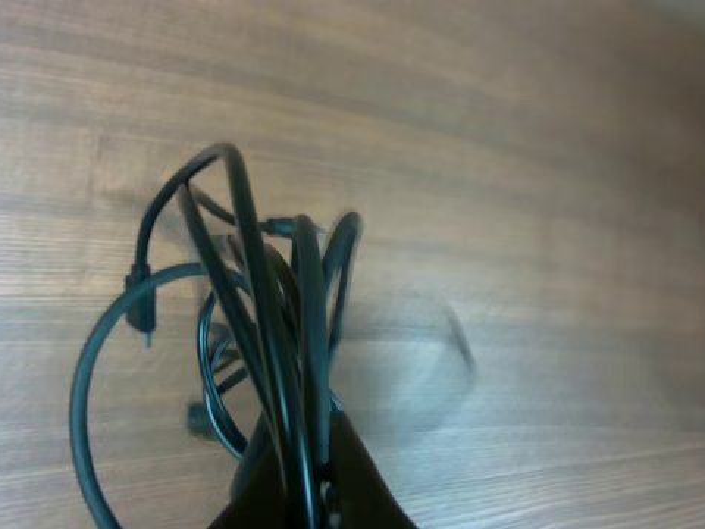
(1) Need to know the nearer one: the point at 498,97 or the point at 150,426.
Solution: the point at 150,426
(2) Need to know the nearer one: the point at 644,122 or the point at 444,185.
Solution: the point at 444,185
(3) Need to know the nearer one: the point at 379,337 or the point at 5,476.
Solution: the point at 5,476
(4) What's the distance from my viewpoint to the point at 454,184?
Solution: ~399 mm
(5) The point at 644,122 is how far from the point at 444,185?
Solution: ~318 mm
